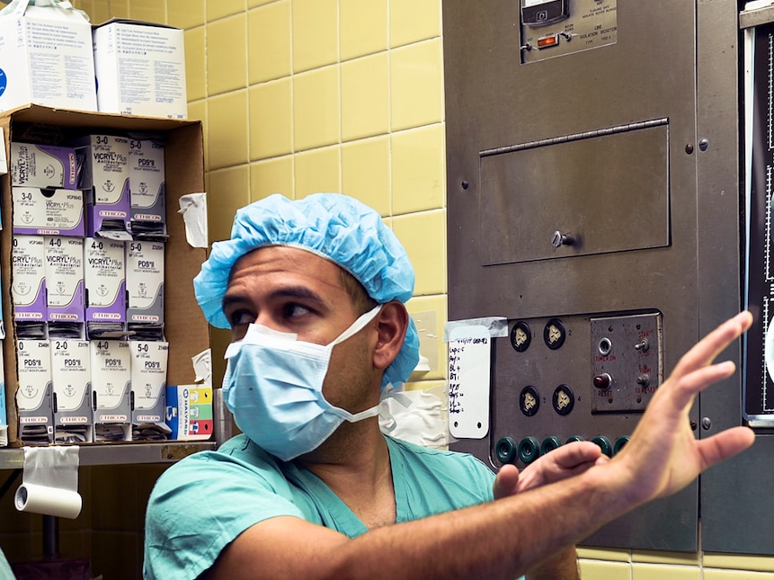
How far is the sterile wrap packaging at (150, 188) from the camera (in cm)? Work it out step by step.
Endpoints: (145, 138), (148, 238)
Actual span ≈ 22.2 cm
Span in the image = √((148 - 145)² + (238 - 138)²) = 100 px
Focal length ≈ 1280 px
Distance = focal length × actual span / span in the image = 1280 × 22.2 / 100 = 284.2 cm
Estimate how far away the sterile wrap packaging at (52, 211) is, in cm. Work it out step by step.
Endpoints: (13, 209), (84, 213)
Actual span ≈ 15.1 cm
Span in the image = √((84 - 13)² + (213 - 209)²) = 71 px
Distance = focal length × actual span / span in the image = 1280 × 15.1 / 71 = 272.2 cm
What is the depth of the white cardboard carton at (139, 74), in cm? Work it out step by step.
Endpoints: (139, 21), (140, 116)
Actual span ≈ 20.4 cm
Span in the image = √((140 - 139)² + (116 - 21)²) = 95 px
Distance = focal length × actual span / span in the image = 1280 × 20.4 / 95 = 274.9 cm
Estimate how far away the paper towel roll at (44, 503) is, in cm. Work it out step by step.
Endpoints: (14, 495), (81, 506)
Actual span ≈ 13.6 cm
Span in the image = √((81 - 14)² + (506 - 495)²) = 68 px
Distance = focal length × actual span / span in the image = 1280 × 13.6 / 68 = 256.0 cm
